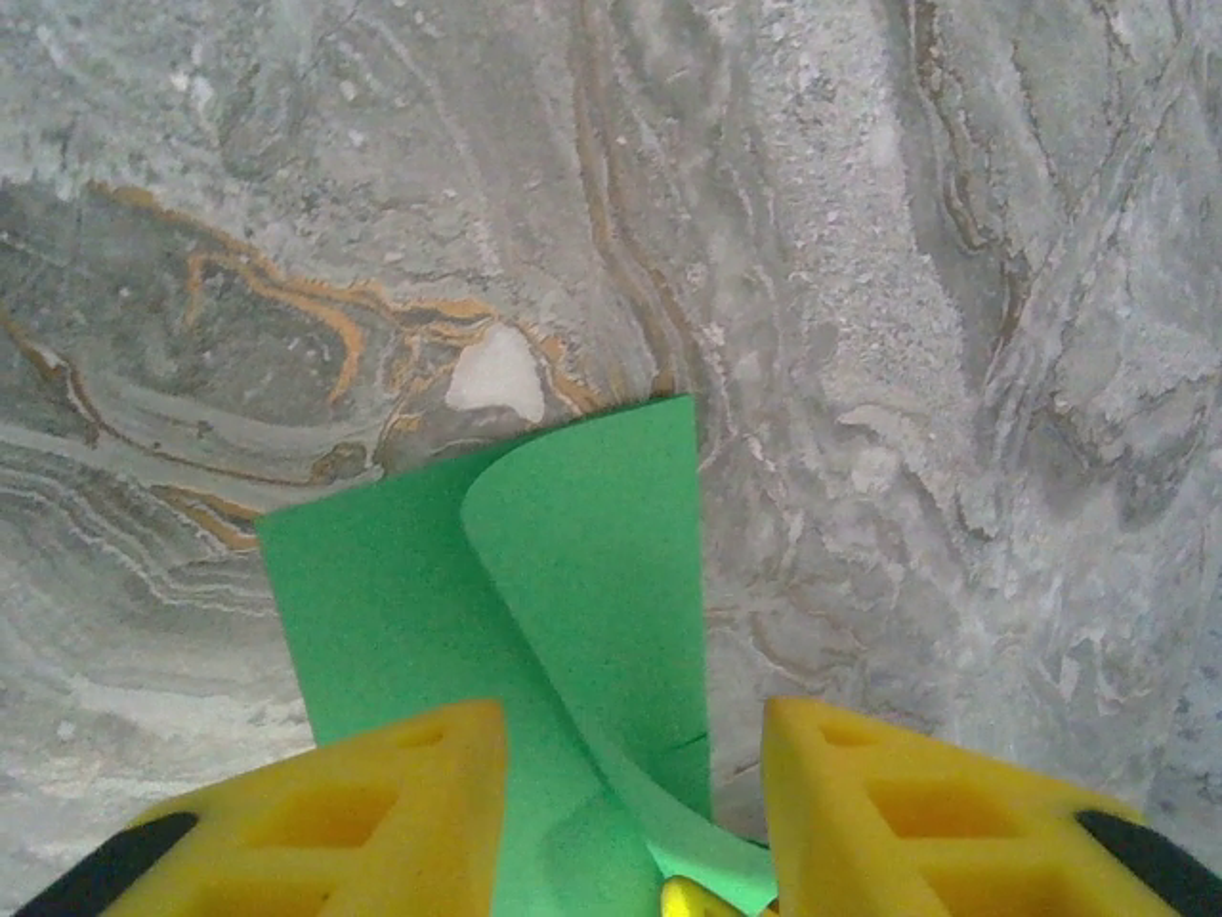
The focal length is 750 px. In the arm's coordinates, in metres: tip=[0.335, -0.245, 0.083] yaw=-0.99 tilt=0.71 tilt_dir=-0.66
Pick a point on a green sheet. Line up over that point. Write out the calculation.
Green sheet: at (524, 574)
Spot straight below the gripper: (416, 584)
Offset right in the picture: about 0.022 m
Offset up in the picture: about -0.004 m
Picture right, in the arm's axes = (cos(yaw), sin(yaw)) = (cos(-0.99), sin(-0.99)) = (0.549, -0.836)
Picture up, in the arm's axes = (-sin(yaw), cos(yaw)) = (0.836, 0.549)
Move = offset right * picture right + offset up * picture up = 0.022 * (0.549, -0.836) + (-0.004) * (0.836, 0.549) = (0.009, -0.021) m
Target = tip + move = (0.335, -0.245) + (0.009, -0.021) = (0.344, -0.266) m
Distance to move = sqrt(0.009^2 + (-0.021)^2) = 0.023 m
Lined up before the move (within 0.02 m)? 0.023 >= 0.02, so no
